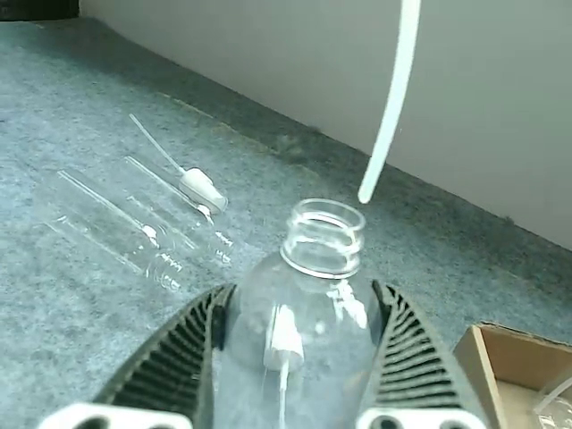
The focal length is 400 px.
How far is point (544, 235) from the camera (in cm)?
41.9
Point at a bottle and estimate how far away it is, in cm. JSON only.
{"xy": [302, 334], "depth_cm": 9.2}
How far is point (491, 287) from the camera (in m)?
0.34
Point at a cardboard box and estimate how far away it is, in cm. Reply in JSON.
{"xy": [509, 364], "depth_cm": 25.0}
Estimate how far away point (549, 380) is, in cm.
25.3
